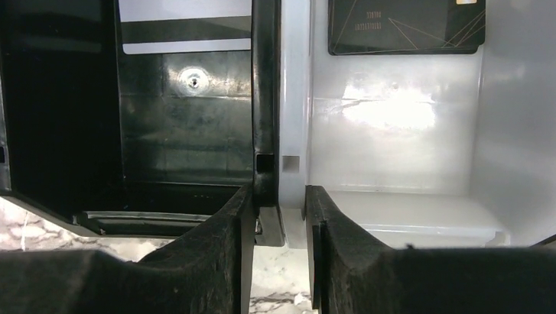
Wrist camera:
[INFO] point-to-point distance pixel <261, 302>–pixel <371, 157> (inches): 4.8
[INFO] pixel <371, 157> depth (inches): 7.8
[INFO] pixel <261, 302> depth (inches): 8.9
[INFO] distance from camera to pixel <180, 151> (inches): 8.3
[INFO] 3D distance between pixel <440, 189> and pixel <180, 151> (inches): 6.4
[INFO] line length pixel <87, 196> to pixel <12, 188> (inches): 1.6
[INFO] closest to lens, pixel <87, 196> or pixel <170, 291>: pixel <170, 291>
